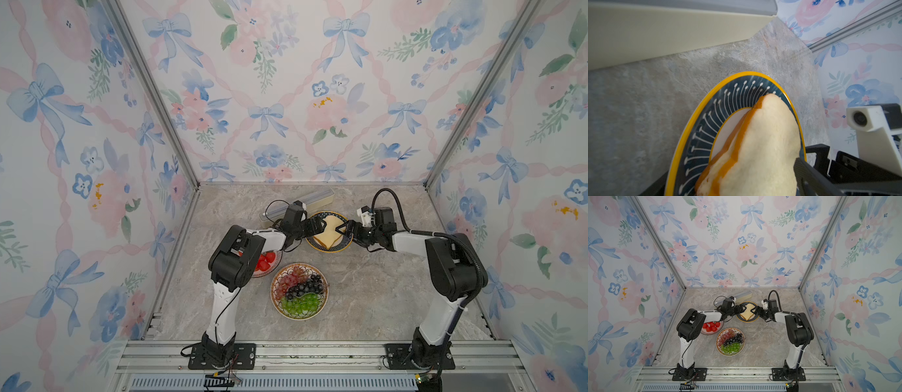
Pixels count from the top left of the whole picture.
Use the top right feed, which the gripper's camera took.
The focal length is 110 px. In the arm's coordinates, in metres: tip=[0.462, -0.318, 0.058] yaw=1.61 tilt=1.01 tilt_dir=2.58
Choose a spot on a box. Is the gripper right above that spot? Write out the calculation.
Box: at (655, 33)
Going straight down, the gripper lands at: (742, 161)
Error right in the image ≈ -0.075 m
Error up in the image ≈ 0.079 m
Image right, in the arm's axes = (cos(yaw), sin(yaw)) = (cos(1.61), sin(1.61)) = (-0.039, 0.999)
Image up, in the arm's axes = (-sin(yaw), cos(yaw)) = (-0.999, -0.039)
Move = error right * image right + error up * image up = -0.075 * (-0.039, 0.999) + 0.079 * (-0.999, -0.039) = (-0.076, -0.078) m
Target = tip + move = (0.462, -0.318) + (-0.076, -0.078) = (0.386, -0.396) m
Distance to move = sqrt((-0.076)^2 + (-0.078)^2) = 0.109 m
Lined up (within 0.02 m)? 0.109 >= 0.02, so no
